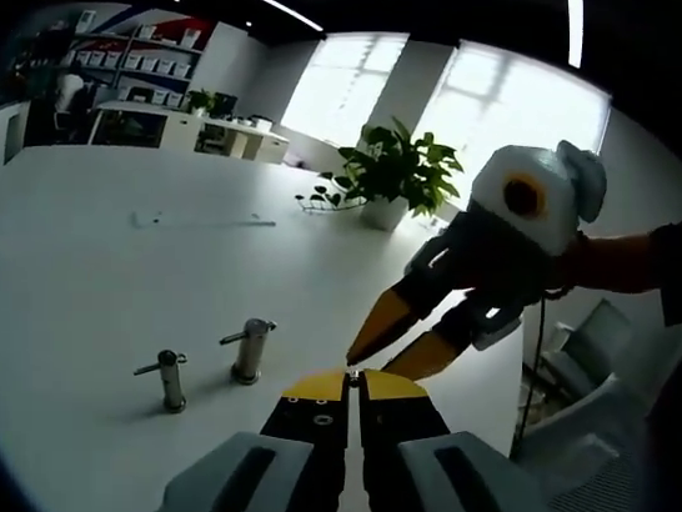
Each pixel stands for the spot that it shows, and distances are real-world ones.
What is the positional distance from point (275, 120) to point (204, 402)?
4789mm

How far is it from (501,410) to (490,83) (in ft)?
9.43

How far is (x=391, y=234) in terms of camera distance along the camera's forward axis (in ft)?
2.84

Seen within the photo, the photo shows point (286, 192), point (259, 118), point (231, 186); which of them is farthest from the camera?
point (259, 118)

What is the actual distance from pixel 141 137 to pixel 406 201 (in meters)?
4.54

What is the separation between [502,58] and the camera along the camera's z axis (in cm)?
178.4

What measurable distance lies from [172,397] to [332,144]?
3.57m

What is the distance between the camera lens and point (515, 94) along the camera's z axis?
1.80m

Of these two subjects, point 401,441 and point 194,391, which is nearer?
point 401,441

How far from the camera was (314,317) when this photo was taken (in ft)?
1.09

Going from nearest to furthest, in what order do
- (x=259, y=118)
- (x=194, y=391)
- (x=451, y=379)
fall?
1. (x=194, y=391)
2. (x=451, y=379)
3. (x=259, y=118)

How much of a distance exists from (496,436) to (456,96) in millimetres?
2888

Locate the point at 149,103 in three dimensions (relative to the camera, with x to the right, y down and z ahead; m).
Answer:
(-3.463, -2.723, 3.191)

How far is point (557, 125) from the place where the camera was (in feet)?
5.19

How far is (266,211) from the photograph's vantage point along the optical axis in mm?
597

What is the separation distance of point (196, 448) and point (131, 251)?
0.884 feet

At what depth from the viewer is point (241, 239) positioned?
0.43 metres

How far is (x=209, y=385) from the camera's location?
187mm

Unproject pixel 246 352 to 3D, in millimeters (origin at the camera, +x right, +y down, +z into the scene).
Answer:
(-76, 78, 193)

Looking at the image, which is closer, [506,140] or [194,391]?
[194,391]

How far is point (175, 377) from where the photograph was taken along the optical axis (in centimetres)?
13.5

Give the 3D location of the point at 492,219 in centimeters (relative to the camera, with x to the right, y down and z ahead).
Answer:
(9.6, -2.3, 14.7)

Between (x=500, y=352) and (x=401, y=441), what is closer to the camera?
(x=401, y=441)
